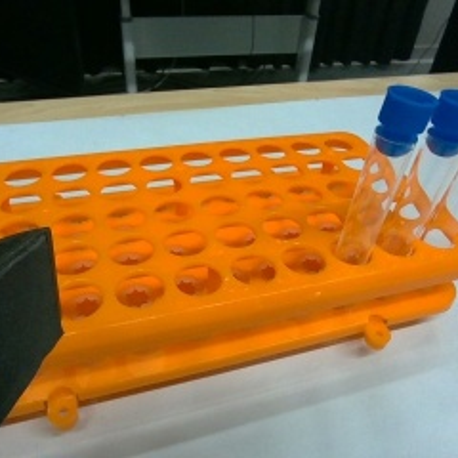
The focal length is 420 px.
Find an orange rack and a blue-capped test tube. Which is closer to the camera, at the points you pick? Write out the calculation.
Orange rack: at (208, 287), depth ~ 16.5 cm
Blue-capped test tube: at (407, 107), depth ~ 13.0 cm
Comparison: 13.0 < 16.5
Closer to the camera: blue-capped test tube
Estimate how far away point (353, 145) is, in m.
0.255
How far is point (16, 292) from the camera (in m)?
0.073
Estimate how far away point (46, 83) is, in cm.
163.7
